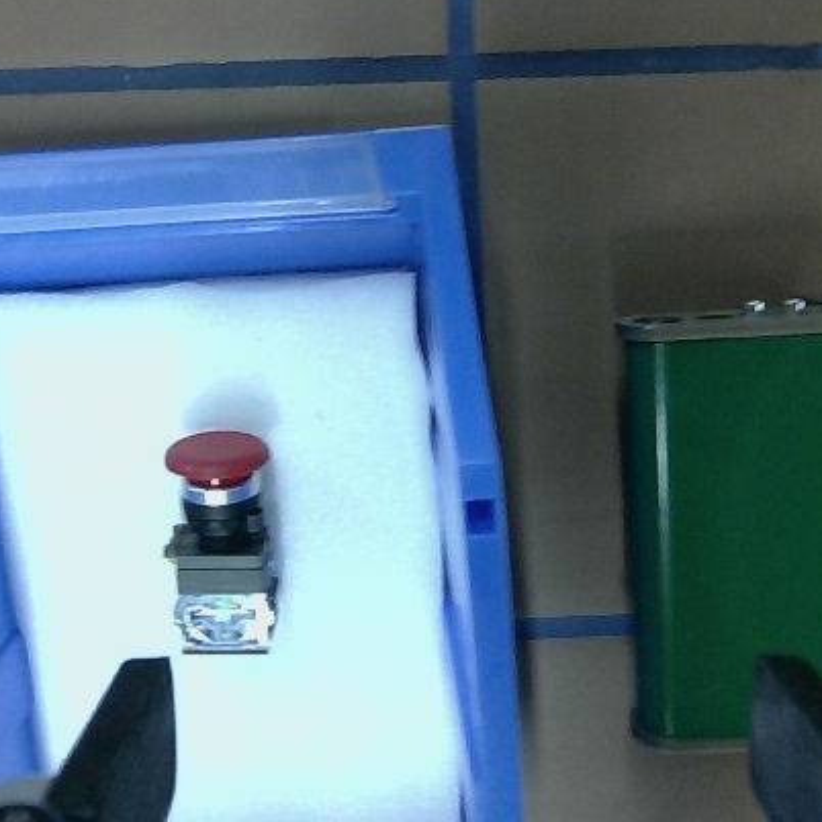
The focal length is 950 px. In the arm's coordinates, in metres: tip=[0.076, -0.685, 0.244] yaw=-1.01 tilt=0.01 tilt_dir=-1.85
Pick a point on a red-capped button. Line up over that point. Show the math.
Red-capped button: pixel (217, 459)
Going straight down, the gripper lands at: (431, 423)
Offset right in the image: about -0.079 m
Offset up in the image: about -0.009 m
Image right, in the arm's axes = (cos(yaw), sin(yaw)) = (cos(-1.01), sin(-1.01)) = (0.532, -0.847)
Image up, in the arm's axes = (-sin(yaw), cos(yaw)) = (0.847, 0.532)
Move = offset right * image right + offset up * image up = -0.079 * (0.532, -0.847) + (-0.009) * (0.847, 0.532) = (-0.050, 0.062) m
Target = tip + move = (0.076, -0.685) + (-0.050, 0.062) = (0.026, -0.623) m
Length of the move = sqrt((-0.050)^2 + 0.062^2) = 0.080 m
Lined up to begin with (within 0.02 m)? 0.080 >= 0.02, so no
